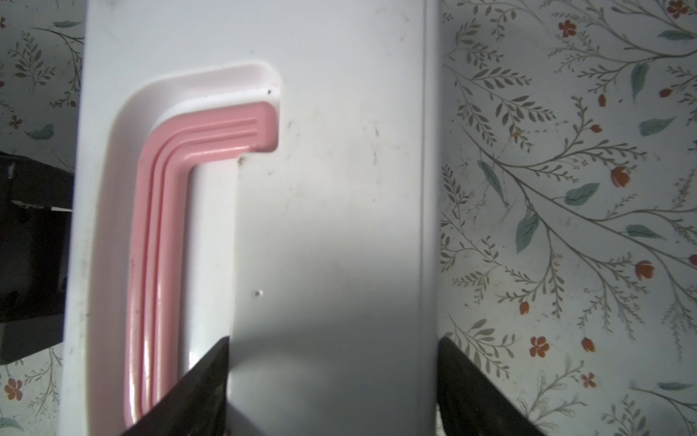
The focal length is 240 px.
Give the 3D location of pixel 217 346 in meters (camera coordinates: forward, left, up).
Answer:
(0.083, 0.040, -0.042)

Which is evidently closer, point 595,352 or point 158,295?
point 158,295

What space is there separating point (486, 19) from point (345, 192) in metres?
0.242

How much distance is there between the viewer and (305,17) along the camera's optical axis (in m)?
0.085

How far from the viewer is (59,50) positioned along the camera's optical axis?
230 mm

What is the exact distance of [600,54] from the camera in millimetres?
210

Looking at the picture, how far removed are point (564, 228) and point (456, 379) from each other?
0.203 metres

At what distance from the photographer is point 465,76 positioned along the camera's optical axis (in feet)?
0.702

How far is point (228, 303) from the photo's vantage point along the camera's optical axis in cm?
9.5

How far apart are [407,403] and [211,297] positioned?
7.8cm

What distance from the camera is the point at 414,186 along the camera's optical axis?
81 mm

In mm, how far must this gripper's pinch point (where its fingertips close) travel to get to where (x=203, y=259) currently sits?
61

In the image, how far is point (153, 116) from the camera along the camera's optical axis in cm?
9.7

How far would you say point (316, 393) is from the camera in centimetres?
7.9

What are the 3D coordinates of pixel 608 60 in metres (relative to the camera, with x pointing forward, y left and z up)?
(0.209, -0.234, 0.123)

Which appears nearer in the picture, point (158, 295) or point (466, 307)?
point (158, 295)

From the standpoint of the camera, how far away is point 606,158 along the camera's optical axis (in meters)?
0.206

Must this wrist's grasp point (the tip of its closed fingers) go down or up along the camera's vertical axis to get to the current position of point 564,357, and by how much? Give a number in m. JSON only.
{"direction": "down", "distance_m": 0.060}

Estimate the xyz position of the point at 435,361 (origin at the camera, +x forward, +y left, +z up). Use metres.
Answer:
(0.080, -0.033, -0.046)

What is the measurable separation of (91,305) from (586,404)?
33.1 centimetres

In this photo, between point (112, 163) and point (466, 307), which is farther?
point (466, 307)

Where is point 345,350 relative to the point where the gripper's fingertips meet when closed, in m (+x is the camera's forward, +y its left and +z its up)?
(-0.015, -0.004, 0.009)

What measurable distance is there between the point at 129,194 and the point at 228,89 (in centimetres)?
5.5

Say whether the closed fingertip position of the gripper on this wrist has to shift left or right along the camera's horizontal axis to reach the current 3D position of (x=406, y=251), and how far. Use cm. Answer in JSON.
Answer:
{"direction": "right", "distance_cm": 2.4}

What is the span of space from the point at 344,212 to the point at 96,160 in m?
0.096
